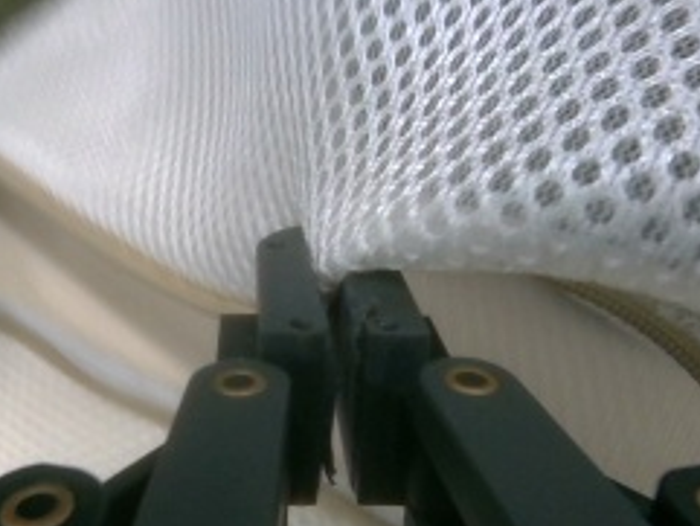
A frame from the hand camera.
the spot at 695,411 camera distance:
12.9 centimetres
direct distance the spot at 10,379–the spot at 137,347:
3.8 centimetres
the spot at 137,347 camera depth:
15.9 centimetres
the spot at 373,405 z-depth:
7.9 centimetres
the spot at 4,207 farther than the spot at 315,370 by:
10.2 centimetres
estimated depth of the spot at 181,347:
15.8 centimetres
camera range to the spot at 10,379:
16.1 centimetres
direct distance the spot at 4,207–the spot at 181,347:
7.7 centimetres
